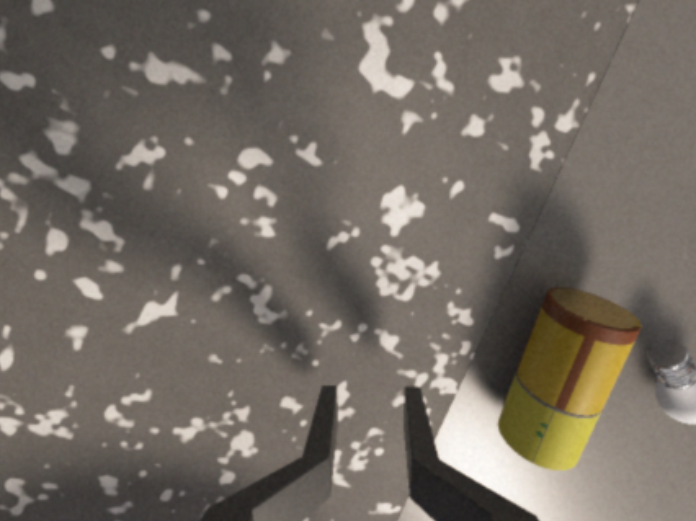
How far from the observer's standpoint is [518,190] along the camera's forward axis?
123 mm

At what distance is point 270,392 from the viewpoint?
0.14 m

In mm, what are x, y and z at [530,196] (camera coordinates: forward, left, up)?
(125, -52, 18)

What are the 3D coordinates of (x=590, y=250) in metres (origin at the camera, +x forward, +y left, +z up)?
(0.136, -0.076, 0.003)

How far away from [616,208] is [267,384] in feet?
0.39

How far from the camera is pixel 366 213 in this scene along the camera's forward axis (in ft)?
0.39

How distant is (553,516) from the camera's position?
186mm

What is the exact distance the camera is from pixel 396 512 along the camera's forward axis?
6.64 inches

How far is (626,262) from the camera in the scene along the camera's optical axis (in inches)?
5.50

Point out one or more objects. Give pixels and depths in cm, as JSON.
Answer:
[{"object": "battery", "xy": [566, 376], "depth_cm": 12.4}, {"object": "bulb", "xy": [682, 384], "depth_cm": 14.5}]

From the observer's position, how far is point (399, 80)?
0.11 metres

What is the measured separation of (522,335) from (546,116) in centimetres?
7.0

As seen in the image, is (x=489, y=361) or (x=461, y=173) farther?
(x=489, y=361)

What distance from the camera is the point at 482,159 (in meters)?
0.12

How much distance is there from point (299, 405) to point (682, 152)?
139mm

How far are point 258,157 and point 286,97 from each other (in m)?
0.02
